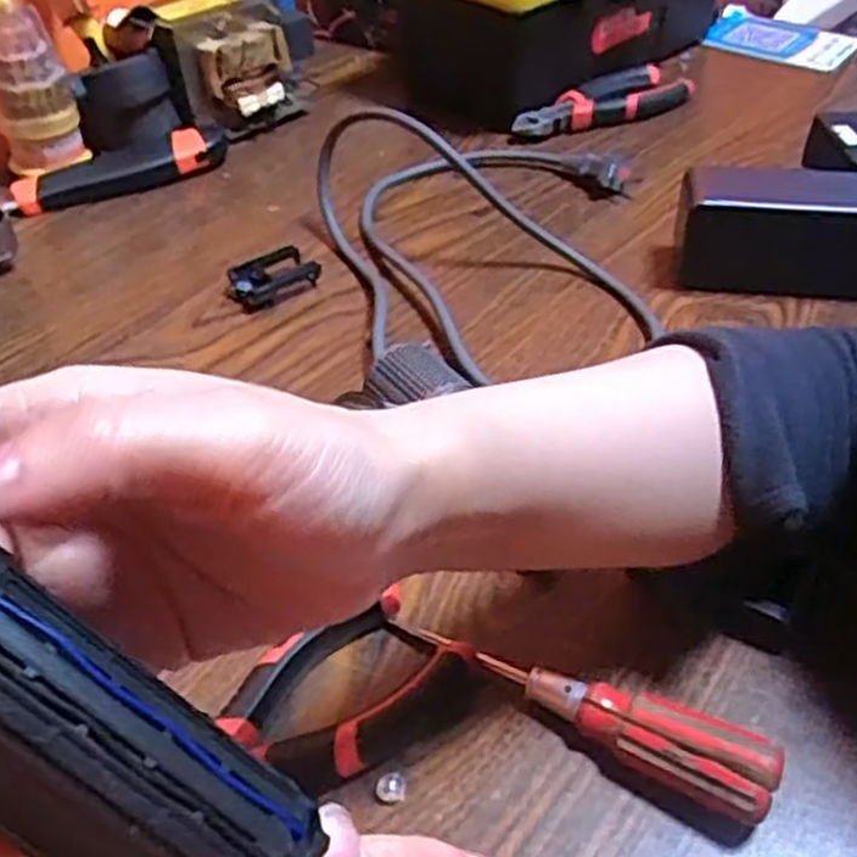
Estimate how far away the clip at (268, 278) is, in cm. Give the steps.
Edges: (229, 296), (316, 261)
Physical size ≈ 5.3 cm
Apparent size = √((316 − 229)² + (296 − 261)²) = 94 px
Focal length ≈ 920 px
Depth = focal length × physical size ÷ apparent size = 920 × 5.3 ÷ 94 = 51.9 cm
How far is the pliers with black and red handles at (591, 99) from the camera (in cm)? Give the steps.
Edges: (512, 122), (693, 82)
Physical size ≈ 13.5 cm
Apparent size = √((693 − 512)² + (122 − 82)²) = 185 px
Depth = focal length × physical size ÷ apparent size = 920 × 13.5 ÷ 185 = 67.1 cm
